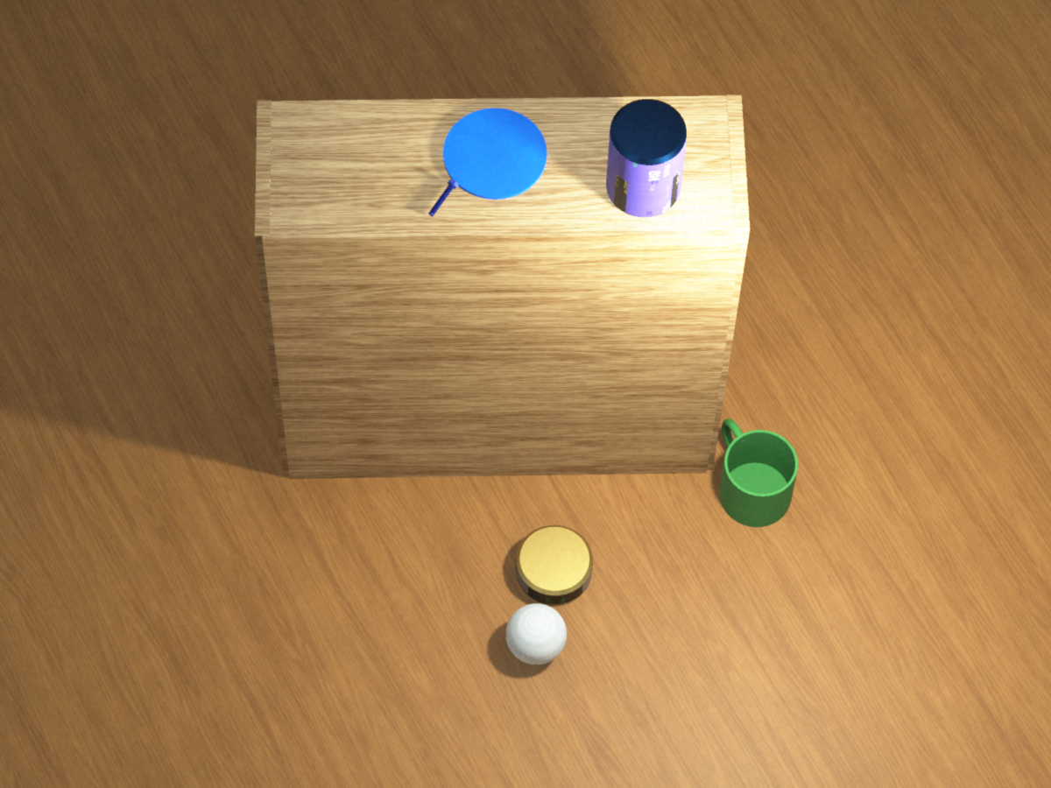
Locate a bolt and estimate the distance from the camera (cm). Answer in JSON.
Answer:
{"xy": [443, 196], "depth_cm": 327.7}

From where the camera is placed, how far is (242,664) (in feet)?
11.99

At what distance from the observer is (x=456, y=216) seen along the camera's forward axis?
3.27 m

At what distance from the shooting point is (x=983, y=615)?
3.69m

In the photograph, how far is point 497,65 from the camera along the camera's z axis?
4006 millimetres

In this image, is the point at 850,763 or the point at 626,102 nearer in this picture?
the point at 626,102

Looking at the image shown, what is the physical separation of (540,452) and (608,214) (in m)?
0.50

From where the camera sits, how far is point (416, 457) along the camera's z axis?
3.71m

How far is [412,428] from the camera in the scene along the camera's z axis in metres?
3.65

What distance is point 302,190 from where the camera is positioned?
10.781 feet

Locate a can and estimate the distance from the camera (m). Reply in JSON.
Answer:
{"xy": [553, 565], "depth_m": 3.676}

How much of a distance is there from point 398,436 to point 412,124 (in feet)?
1.53

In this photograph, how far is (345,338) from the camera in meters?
3.45

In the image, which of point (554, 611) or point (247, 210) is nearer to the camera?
point (554, 611)

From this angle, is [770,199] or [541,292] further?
[770,199]

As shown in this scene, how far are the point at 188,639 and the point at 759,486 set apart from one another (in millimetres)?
662

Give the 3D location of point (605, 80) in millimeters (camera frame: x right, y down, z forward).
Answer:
(96, -377, 3999)

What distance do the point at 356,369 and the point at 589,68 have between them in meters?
0.66

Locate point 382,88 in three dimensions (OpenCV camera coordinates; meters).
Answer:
(-0.171, -0.365, 3.989)
